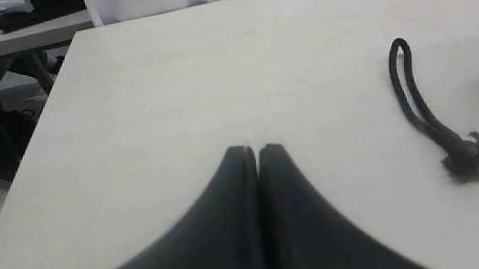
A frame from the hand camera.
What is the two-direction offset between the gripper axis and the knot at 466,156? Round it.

It's 0.16 m to the right and 0.10 m down in the gripper's frame.

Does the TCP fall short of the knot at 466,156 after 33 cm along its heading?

No

